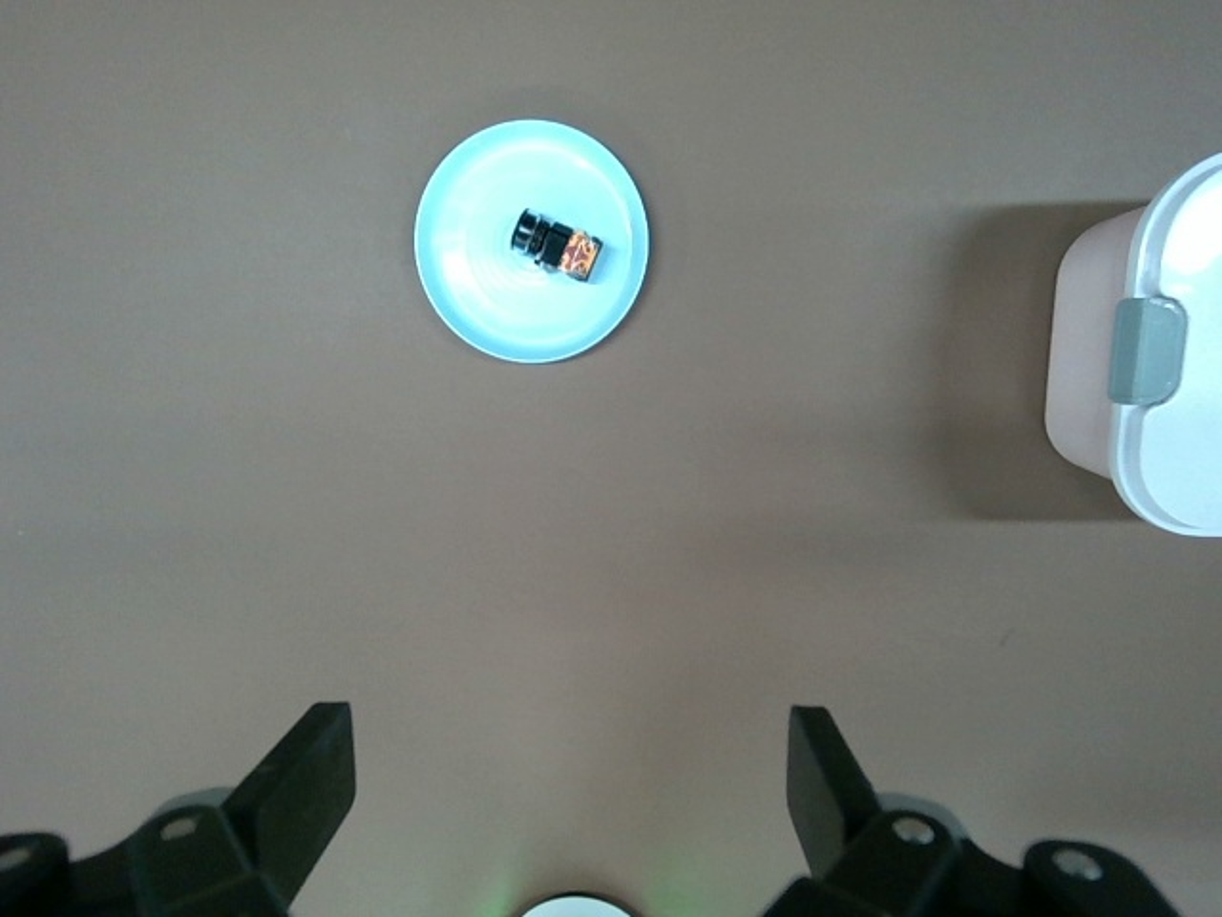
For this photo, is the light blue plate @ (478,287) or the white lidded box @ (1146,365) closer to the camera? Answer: The white lidded box.
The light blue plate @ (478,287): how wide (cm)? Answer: Around 18.4 centimetres.
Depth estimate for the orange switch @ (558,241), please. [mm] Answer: Around 570 millimetres.
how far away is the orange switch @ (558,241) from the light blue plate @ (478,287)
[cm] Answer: Around 7.9 centimetres.
